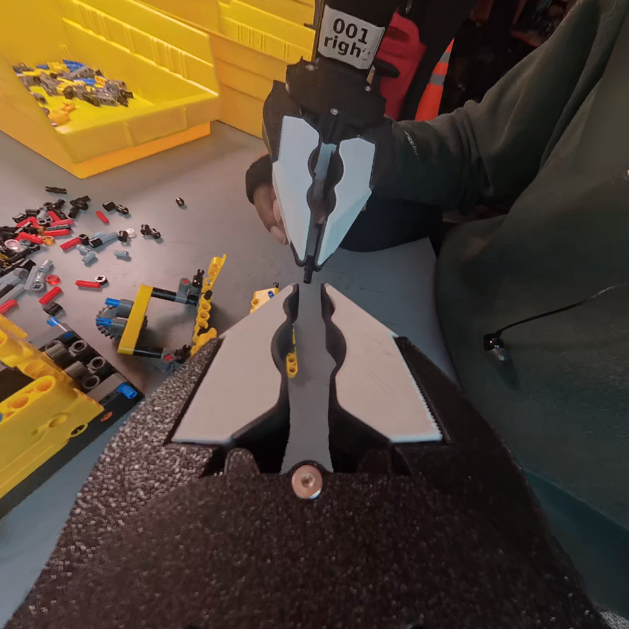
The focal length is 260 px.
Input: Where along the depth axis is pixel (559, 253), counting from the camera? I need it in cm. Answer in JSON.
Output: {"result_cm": 17}
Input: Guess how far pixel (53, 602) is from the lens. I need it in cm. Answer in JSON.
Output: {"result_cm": 4}
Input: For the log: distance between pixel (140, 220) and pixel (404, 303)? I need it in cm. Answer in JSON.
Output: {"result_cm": 28}
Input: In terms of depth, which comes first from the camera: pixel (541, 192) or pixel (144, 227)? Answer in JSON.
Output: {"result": "pixel (541, 192)"}
